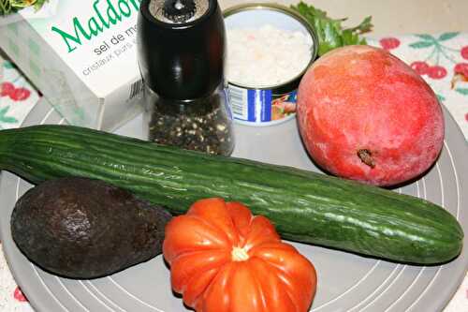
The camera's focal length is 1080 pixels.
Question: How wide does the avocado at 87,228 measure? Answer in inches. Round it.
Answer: Maybe 3 inches.

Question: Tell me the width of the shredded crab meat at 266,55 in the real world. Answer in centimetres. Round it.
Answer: 7 centimetres, roughly.

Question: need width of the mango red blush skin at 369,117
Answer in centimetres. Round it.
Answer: Somewhere near 10 centimetres.

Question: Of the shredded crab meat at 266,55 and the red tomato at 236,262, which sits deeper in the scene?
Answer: That's the shredded crab meat.

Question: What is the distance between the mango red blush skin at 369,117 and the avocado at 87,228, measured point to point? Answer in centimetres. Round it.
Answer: roughly 22 centimetres

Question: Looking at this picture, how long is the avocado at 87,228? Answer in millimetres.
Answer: It comes to about 111 millimetres.

